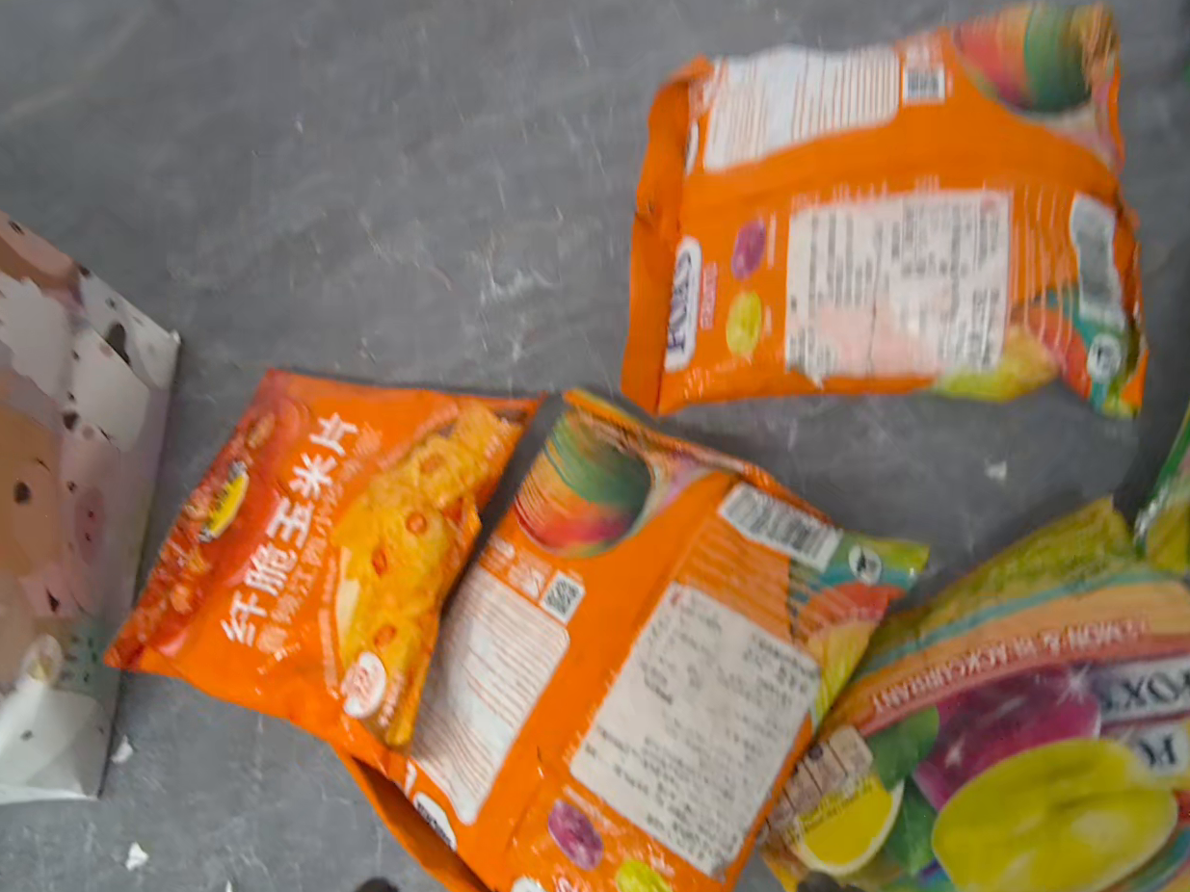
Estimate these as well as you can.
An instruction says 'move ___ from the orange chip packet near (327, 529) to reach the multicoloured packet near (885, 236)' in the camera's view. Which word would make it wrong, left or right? Left.
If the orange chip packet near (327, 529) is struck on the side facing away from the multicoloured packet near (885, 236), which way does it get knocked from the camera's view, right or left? Right.
